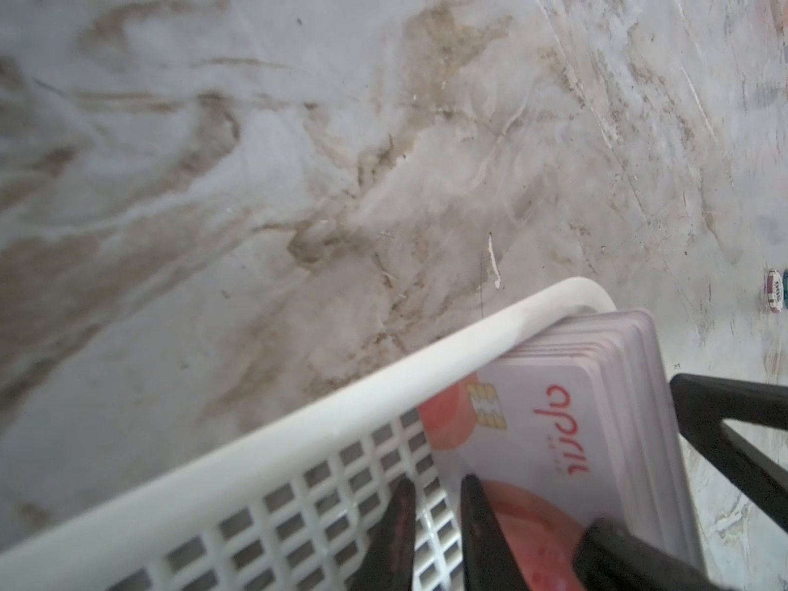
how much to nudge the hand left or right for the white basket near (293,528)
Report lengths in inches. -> It comes to 1.4 inches left.
